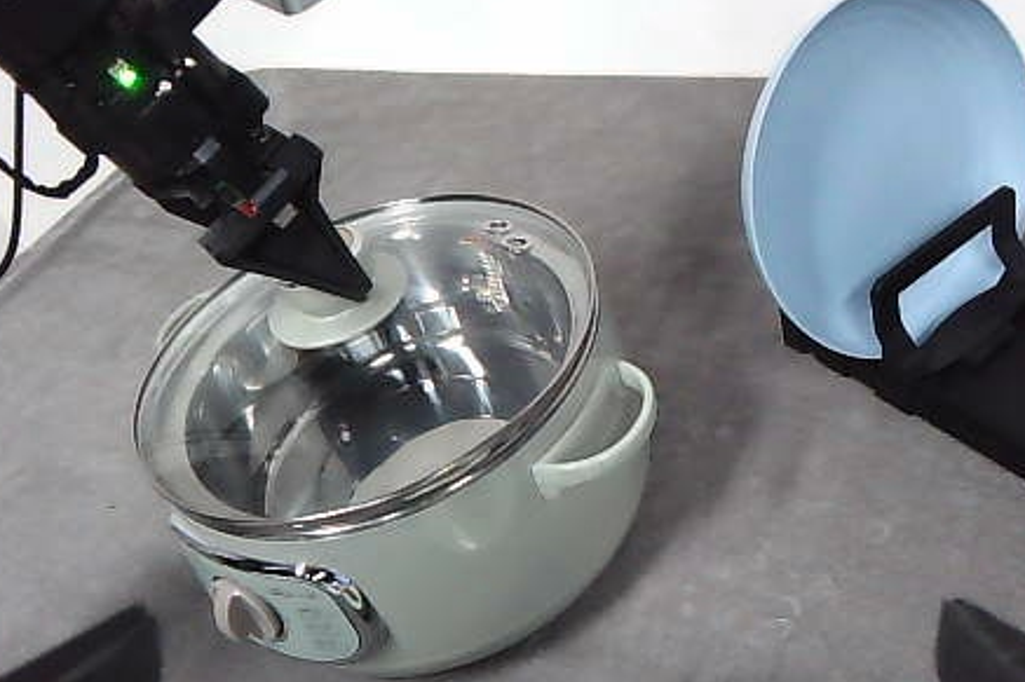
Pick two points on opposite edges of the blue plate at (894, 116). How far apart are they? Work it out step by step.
Actual size ~ 19.4 cm
Opposite edges: (758, 266), (1015, 43)
Size in the image = sqrt((1015 - 758)**2 + (266 - 43)**2) = 340 px
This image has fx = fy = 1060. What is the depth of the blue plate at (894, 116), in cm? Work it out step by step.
Depth = focal length * actual size / size in the image = 1060 * 19.4 / 340 = 60.5 cm
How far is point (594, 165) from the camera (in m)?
0.838
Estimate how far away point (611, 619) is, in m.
0.540
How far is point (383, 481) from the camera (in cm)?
61.9
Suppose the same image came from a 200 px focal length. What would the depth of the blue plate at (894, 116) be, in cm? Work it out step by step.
Depth = focal length * actual size / size in the image = 200 * 19.4 / 340 = 11.4 cm
